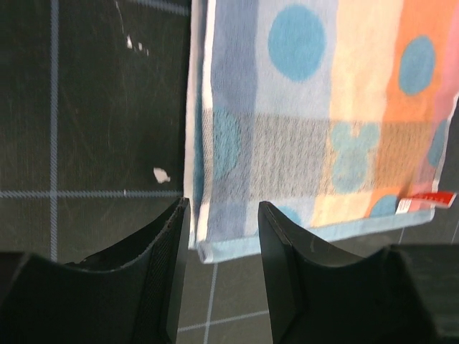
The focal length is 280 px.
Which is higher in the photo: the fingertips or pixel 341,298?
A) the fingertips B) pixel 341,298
A
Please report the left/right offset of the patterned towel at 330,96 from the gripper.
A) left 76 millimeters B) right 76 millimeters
B
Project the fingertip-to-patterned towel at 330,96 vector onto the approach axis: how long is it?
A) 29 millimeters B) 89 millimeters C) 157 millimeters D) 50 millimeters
B
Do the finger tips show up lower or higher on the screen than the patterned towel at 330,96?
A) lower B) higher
A
